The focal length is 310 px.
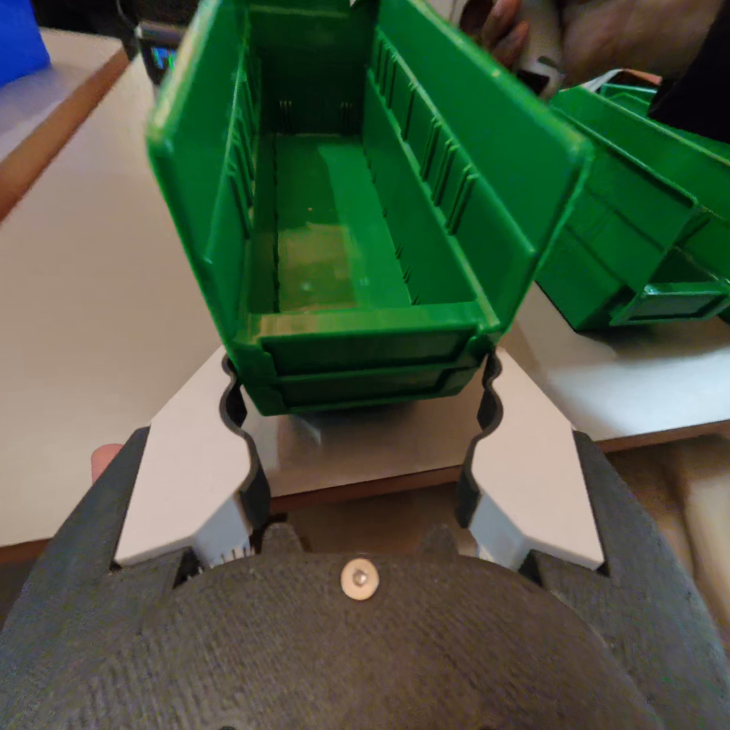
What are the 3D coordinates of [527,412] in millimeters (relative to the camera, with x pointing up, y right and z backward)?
(-14, 47, -89)

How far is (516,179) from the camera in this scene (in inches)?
3.97

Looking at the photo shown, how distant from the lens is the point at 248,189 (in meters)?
0.13

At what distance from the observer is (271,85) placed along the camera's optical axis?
25.3cm

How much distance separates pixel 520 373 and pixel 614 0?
234mm

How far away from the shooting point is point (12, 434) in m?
0.14

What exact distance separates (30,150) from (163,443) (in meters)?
0.40

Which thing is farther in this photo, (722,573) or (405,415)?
(722,573)

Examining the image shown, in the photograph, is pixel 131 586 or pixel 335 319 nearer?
pixel 131 586

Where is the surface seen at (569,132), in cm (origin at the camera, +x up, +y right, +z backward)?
(6.2, 5.5, -8.3)

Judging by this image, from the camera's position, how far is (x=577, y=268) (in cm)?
23.4

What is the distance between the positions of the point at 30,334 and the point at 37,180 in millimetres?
184

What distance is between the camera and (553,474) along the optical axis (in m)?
0.07

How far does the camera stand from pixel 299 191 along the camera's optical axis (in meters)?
0.23

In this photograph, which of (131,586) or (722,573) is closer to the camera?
(131,586)

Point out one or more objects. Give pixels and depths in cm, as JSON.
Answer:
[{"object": "white table", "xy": [94, 317], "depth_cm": 19.0}]

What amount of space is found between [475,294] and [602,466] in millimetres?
69

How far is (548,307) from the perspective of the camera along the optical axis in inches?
10.21
